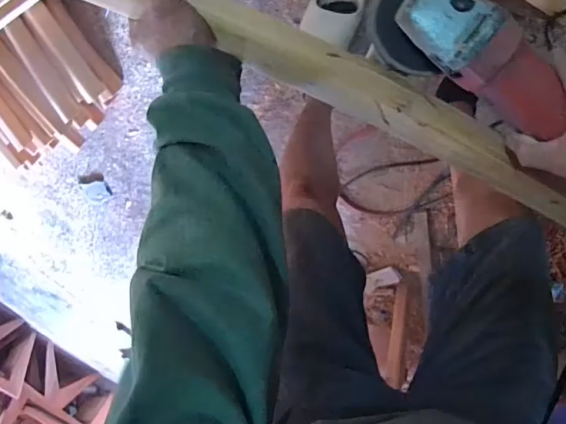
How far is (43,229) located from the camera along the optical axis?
175.5 cm

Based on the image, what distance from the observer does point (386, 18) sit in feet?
1.26

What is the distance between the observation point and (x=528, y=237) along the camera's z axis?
0.53m

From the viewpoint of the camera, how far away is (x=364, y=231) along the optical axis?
1293mm

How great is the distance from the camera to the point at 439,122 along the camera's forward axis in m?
0.40

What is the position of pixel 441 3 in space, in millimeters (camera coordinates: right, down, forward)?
(118, -163, 327)

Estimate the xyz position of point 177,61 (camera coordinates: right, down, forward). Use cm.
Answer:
(-8.9, -12.3, 37.2)

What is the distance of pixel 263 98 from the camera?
1.07 metres

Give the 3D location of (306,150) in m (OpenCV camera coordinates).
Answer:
(0.037, -0.100, 0.761)

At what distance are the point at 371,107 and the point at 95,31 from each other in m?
0.85

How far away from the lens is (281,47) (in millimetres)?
391

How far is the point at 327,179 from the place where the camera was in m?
0.72

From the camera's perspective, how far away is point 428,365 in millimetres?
532
